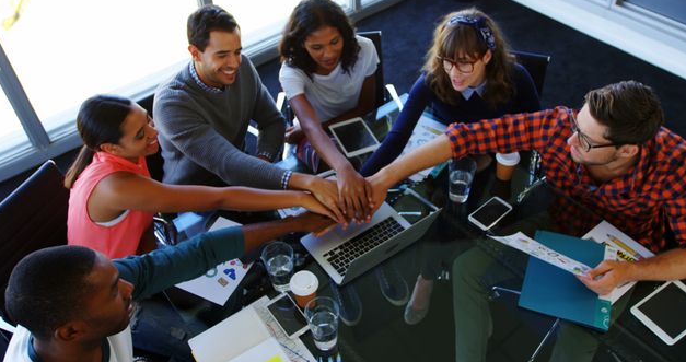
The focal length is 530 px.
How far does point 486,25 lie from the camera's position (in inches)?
86.5

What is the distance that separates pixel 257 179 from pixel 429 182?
69cm

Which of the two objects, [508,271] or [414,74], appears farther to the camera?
[414,74]

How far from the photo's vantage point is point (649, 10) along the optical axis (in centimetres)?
413

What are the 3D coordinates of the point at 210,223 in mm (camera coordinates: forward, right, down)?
(1979, -493, 159)

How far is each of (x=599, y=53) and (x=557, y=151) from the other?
2.58 m

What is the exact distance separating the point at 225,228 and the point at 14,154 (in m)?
2.28

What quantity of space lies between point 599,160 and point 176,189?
1470mm

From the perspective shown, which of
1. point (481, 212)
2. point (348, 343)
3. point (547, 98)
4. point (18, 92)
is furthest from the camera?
point (547, 98)

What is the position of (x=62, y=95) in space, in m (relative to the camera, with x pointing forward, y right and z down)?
(3.58, -1.89, -0.57)

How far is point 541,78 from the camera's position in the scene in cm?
256

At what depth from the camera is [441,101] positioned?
2404 millimetres

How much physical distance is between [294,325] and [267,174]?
28.7 inches

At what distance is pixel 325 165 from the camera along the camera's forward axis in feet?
7.85

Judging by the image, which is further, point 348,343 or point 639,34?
point 639,34

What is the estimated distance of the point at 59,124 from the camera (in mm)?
3496

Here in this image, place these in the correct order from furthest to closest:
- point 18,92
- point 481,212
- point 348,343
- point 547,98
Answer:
point 547,98, point 18,92, point 481,212, point 348,343

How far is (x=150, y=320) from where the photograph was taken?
1886 millimetres

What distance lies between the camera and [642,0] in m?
4.16

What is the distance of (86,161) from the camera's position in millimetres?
1933

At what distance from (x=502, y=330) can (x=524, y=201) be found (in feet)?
1.86

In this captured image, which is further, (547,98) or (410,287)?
(547,98)

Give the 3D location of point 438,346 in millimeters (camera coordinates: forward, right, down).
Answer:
(1562, 280, 486)
